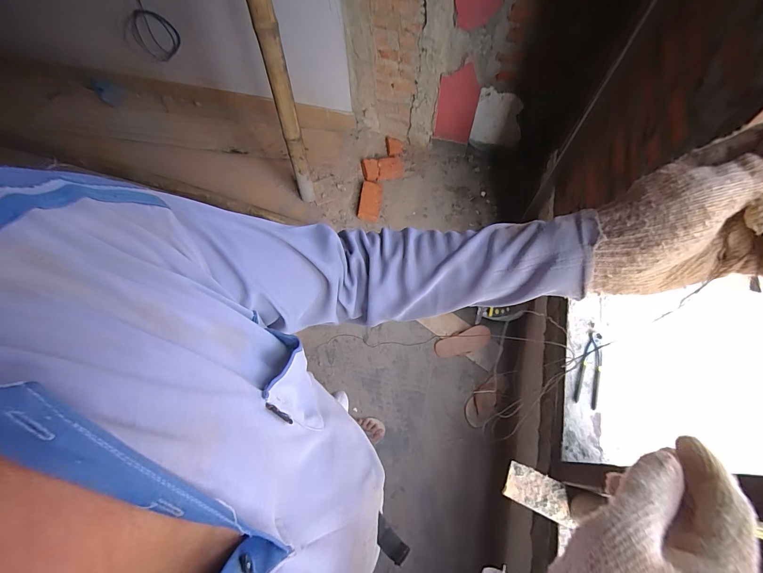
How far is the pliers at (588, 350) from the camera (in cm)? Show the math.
Opposite edges: (600, 334), (590, 409)
True size across the view ≈ 20.8 cm
Size in the image = √((600 − 590)² + (409 − 334)²) = 76 px
Focal length ≈ 340 px
Distance = focal length × true size / size in the image = 340 × 20.8 / 76 = 93.1 cm
